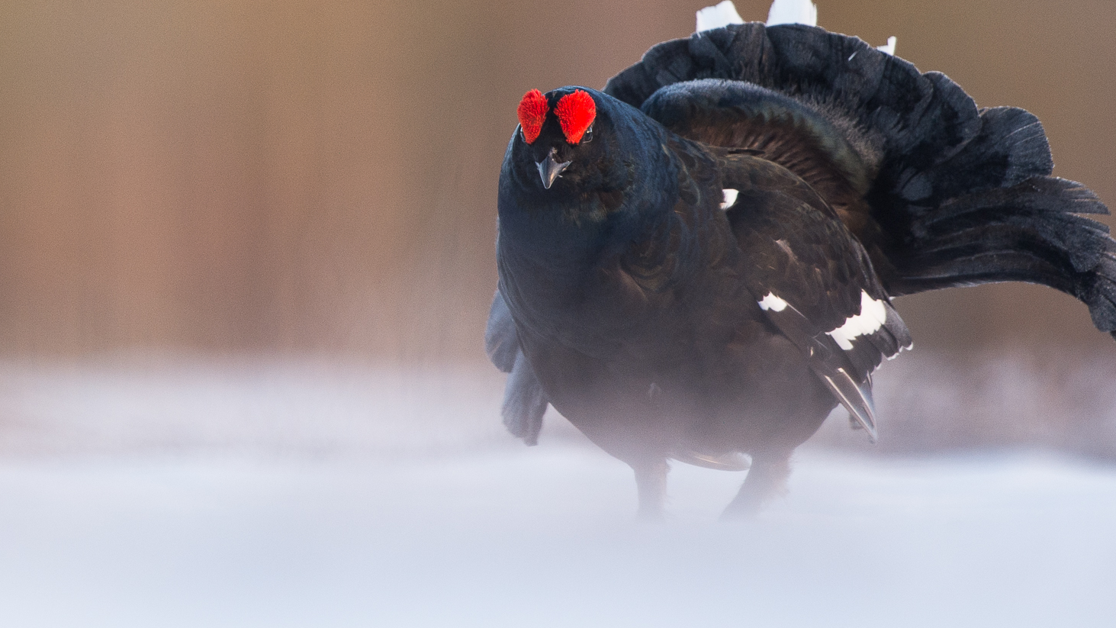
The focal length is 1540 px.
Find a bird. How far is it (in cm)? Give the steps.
Pixel: (760, 241)
Opposite edges: (491, 305), (1095, 194)
Span in the image = sqrt((1095 - 491)**2 + (305 - 194)**2) = 614 px
True span ~ 37.0 cm
Distance = focal length * true span / span in the image = 1540 * 37.0 / 614 = 92.8 cm
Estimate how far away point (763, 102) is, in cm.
99.7
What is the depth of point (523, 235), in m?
0.83
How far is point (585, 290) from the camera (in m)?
0.83
